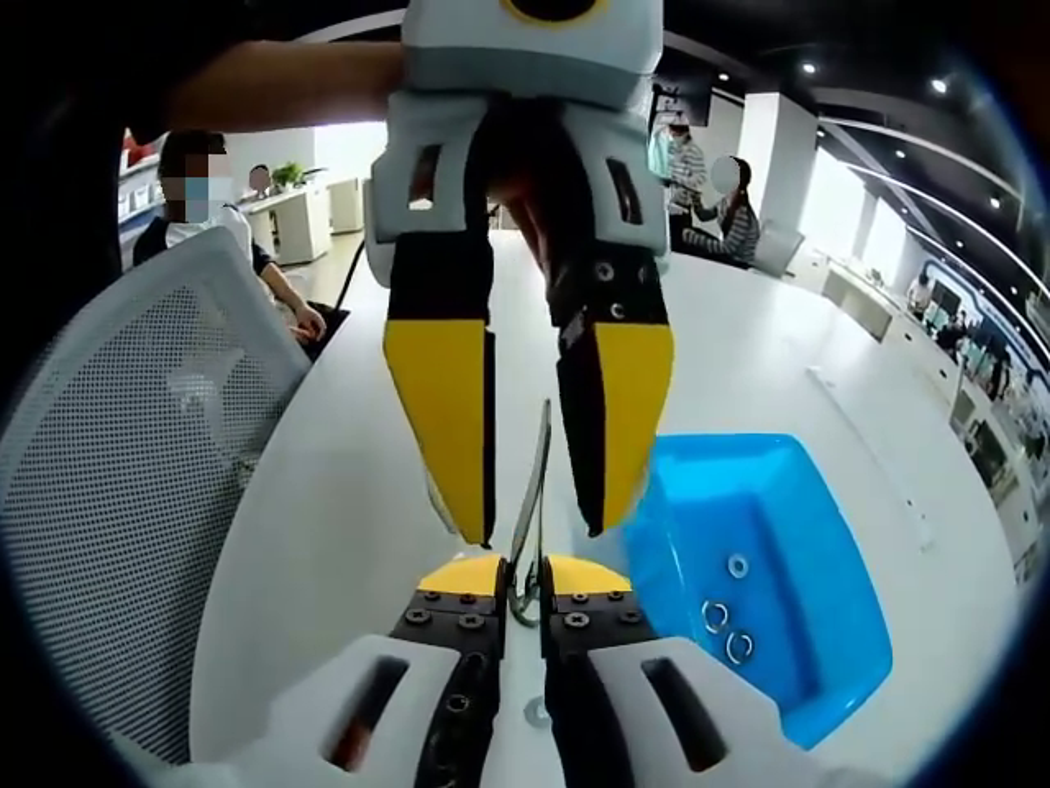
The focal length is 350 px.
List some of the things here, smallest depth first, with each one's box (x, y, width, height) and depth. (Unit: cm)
metal ring: [727, 553, 23, 27], 15.5 cm
gray mesh chair: [753, 220, 51, 59], 161.7 cm
green potted plant: [271, 163, 33, 29], 226.8 cm

